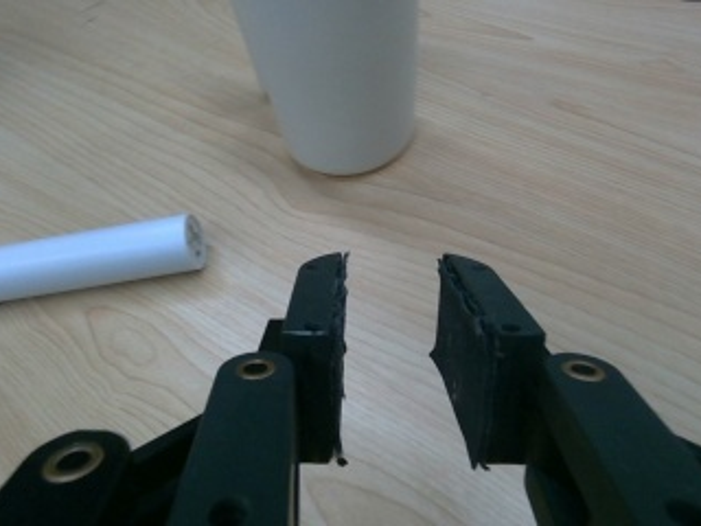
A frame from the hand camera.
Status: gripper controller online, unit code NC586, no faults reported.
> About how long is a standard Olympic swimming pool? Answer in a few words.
50 metres
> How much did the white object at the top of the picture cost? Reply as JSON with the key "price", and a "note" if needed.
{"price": null, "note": "The price can't be told from the photo."}
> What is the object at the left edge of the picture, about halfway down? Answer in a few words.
A white cylindrical rod
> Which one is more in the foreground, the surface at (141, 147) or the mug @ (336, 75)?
The mug @ (336, 75).
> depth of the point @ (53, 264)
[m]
Around 0.202 m.
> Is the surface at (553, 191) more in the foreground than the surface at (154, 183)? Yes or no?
Yes.
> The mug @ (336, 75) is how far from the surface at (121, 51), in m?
Around 0.233 m.
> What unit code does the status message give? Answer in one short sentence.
The unit code is NC586.
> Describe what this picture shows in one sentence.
A black two-fingered gripper is open above a light wood-grain surface, with a white cup-like object and a white rod lying nearby.
